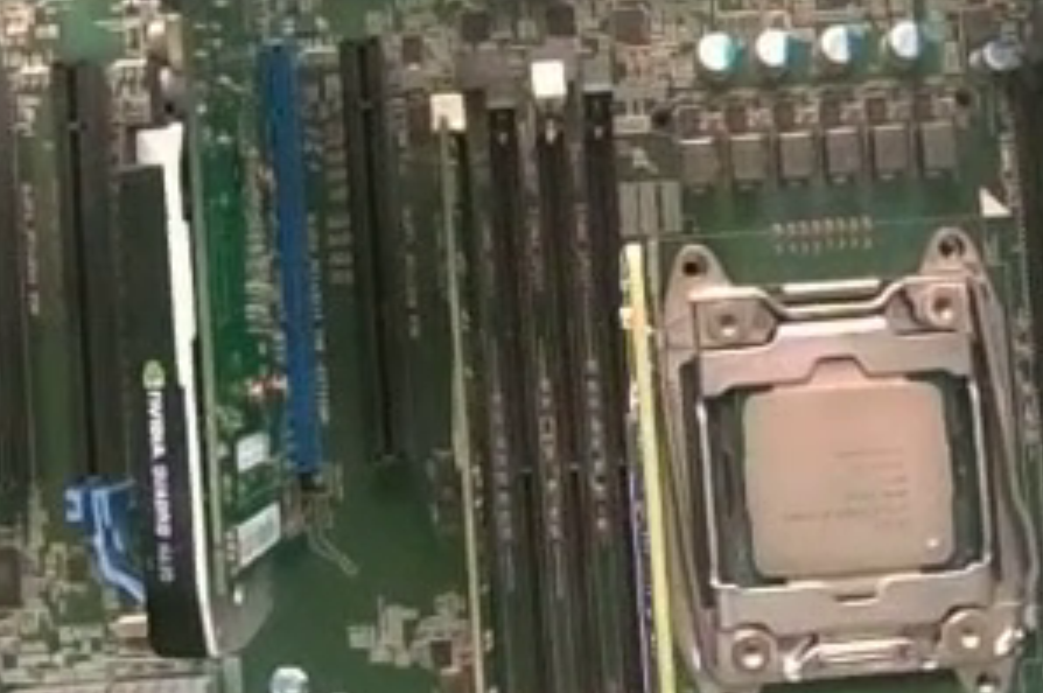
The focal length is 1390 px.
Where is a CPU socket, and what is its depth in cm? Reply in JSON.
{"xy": [848, 537], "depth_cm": 29.2}
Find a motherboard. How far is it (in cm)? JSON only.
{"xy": [467, 362], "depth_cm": 29.7}
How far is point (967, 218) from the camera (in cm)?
30.3
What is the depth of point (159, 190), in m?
0.23
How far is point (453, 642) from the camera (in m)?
0.30
